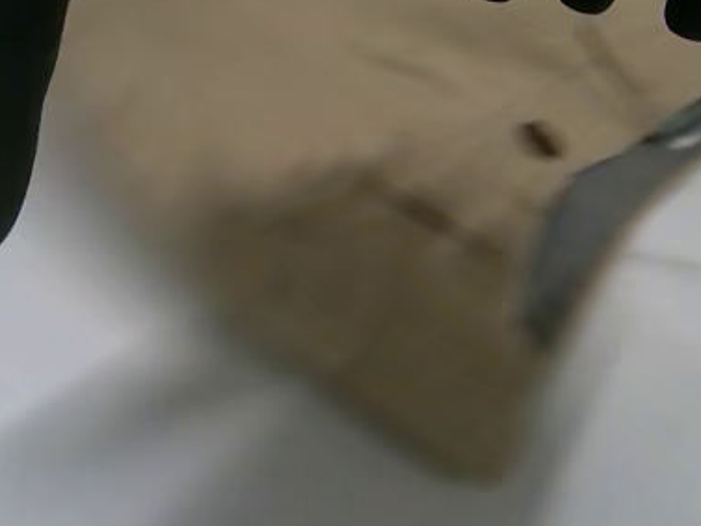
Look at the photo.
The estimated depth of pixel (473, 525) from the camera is 16.6 centimetres.
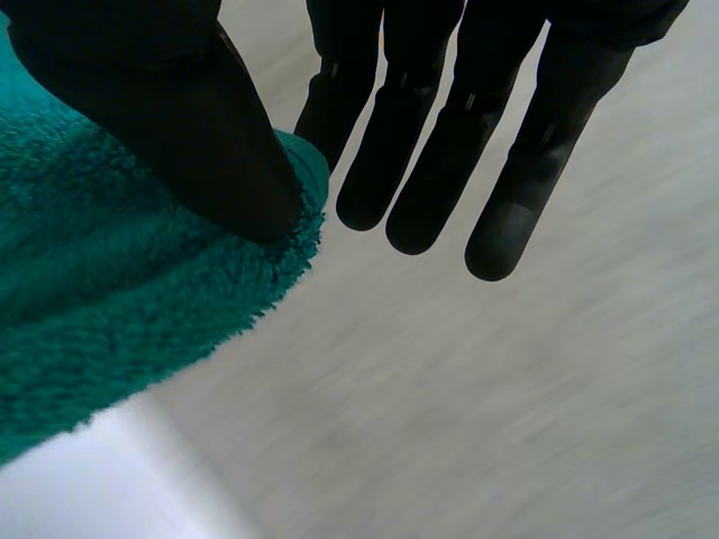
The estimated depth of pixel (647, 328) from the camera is 51.3 centimetres.
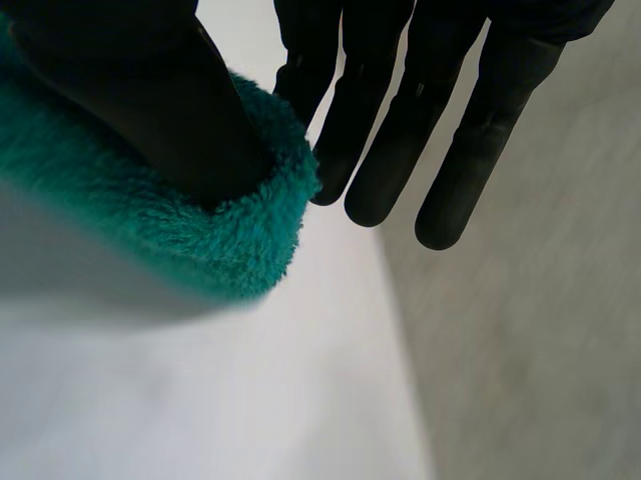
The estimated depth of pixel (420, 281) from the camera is 64.6 centimetres.
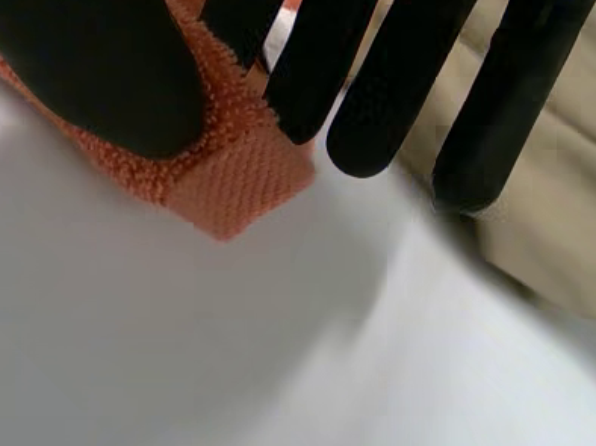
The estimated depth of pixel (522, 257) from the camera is 20.2 centimetres.
